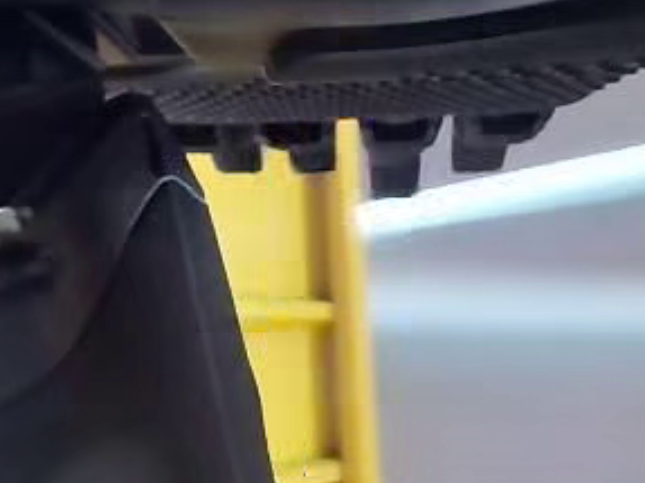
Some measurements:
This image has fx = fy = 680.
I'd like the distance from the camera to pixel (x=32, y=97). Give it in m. It's 0.060 meters away.
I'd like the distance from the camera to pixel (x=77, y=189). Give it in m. It's 0.057 meters away.
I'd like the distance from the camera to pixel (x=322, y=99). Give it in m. It's 0.078 meters away.
